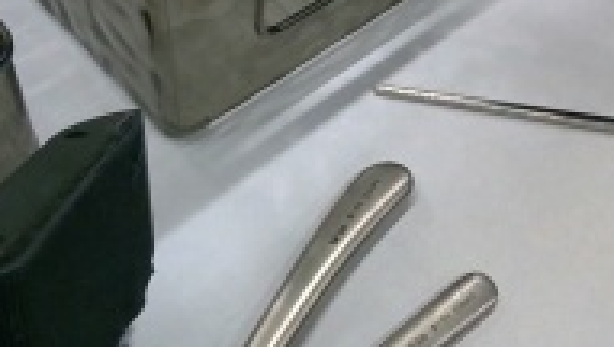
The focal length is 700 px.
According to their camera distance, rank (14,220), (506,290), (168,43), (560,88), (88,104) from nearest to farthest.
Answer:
(14,220), (168,43), (506,290), (88,104), (560,88)

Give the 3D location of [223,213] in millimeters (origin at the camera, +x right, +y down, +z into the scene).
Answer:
(-26, 12, 229)

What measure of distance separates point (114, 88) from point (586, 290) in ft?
0.573

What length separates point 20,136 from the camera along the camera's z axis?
181 millimetres

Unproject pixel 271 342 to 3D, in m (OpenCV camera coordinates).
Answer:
(-0.010, 0.047, 0.205)

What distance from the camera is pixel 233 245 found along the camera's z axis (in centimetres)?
22.3

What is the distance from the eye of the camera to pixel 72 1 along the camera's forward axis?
0.238m

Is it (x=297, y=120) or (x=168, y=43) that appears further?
(x=297, y=120)

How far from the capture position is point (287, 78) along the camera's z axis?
10.26 inches

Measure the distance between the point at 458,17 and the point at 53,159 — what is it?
23.1 cm

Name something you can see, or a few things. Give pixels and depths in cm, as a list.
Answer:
- thin metal chopstick [522,107]: 26.1 cm

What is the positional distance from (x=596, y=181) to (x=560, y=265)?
0.039 metres

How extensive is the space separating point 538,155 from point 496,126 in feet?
0.061

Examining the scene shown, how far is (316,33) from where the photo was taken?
0.253 m

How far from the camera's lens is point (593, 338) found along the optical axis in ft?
0.709

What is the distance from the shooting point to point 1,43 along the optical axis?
0.161 m

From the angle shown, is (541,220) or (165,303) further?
(541,220)

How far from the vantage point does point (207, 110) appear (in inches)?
9.36
